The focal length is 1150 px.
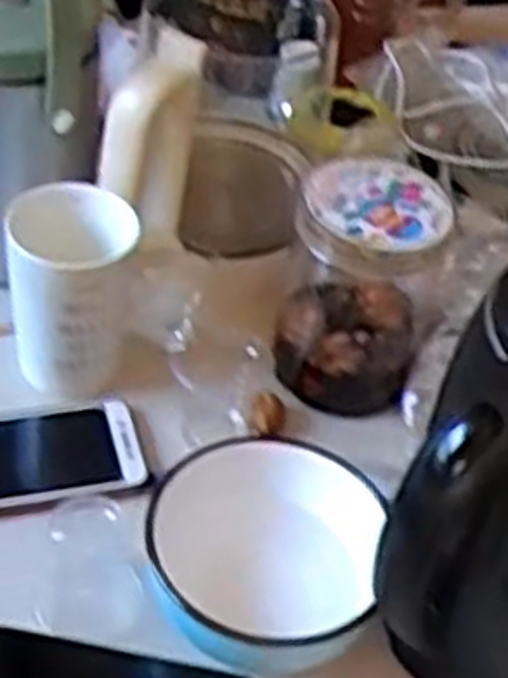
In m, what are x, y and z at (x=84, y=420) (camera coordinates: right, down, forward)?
(-0.112, 0.054, 0.760)

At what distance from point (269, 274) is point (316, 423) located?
0.425 feet

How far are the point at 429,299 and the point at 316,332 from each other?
8.1 cm

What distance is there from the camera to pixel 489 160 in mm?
963

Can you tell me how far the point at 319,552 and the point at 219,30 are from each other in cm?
54.1

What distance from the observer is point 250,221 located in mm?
862

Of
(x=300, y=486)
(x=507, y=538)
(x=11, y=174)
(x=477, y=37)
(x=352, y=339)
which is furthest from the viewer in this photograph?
(x=477, y=37)

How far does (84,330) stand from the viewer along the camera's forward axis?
0.740 metres

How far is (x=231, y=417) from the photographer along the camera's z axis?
0.771 metres

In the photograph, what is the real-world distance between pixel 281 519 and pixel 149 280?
0.730ft

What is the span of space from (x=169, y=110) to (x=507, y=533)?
1.217ft

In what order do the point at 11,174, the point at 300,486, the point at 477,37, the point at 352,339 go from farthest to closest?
1. the point at 477,37
2. the point at 11,174
3. the point at 352,339
4. the point at 300,486

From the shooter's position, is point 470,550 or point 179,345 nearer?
point 470,550

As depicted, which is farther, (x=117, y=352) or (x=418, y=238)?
(x=117, y=352)

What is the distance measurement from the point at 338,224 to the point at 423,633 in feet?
0.832

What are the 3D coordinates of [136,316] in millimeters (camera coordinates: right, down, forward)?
(-82, -16, 802)

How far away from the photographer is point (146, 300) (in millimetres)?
813

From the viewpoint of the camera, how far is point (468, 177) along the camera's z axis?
94.1cm

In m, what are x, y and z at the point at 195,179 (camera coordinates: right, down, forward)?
(-0.046, -0.125, 0.904)

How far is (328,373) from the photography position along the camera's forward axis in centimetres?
78.0

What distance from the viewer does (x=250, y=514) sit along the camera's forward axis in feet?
2.281

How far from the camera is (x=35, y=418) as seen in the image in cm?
76.0

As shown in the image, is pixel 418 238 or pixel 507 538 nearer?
pixel 507 538
